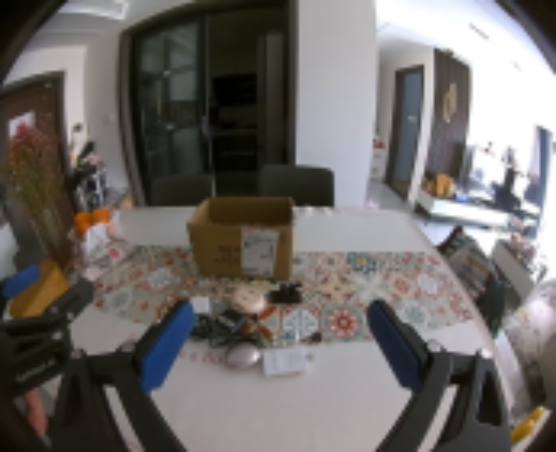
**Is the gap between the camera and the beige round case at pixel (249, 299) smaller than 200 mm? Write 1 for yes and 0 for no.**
0

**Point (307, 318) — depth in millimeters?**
roughly 427 mm

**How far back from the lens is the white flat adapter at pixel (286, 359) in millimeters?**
roughly 333 mm

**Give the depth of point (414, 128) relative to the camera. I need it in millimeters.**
roughly 2882 mm

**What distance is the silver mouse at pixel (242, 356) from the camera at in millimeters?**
roughly 324 mm

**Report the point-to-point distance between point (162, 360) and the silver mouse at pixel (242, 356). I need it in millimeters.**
roughly 296 mm

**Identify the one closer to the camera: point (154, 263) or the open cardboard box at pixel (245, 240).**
the open cardboard box at pixel (245, 240)

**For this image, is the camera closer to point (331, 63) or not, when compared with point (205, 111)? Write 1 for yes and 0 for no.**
1

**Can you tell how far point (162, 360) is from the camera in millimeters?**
roughly 70 mm

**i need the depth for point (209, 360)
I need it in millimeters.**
roughly 338 mm

